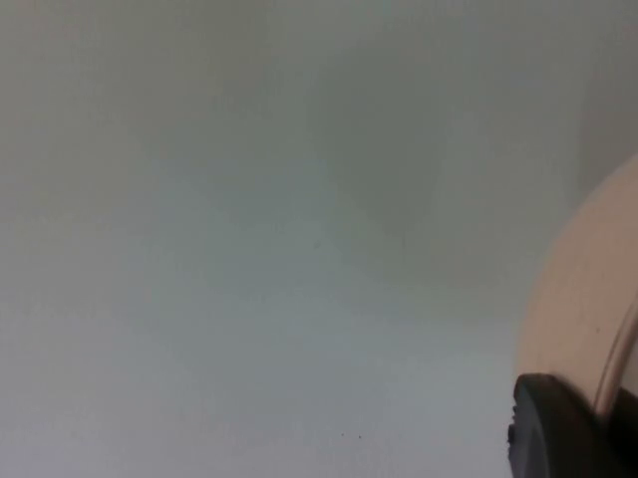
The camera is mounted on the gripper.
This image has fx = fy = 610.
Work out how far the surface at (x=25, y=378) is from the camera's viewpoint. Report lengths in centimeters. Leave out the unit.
27
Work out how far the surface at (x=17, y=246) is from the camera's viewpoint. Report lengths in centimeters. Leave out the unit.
26
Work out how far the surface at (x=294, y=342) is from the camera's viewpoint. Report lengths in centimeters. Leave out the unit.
27
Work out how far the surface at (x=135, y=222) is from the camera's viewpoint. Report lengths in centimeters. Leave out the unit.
26
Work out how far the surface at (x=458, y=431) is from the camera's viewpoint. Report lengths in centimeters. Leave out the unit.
27
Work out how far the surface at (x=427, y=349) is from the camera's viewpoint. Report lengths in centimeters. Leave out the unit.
27
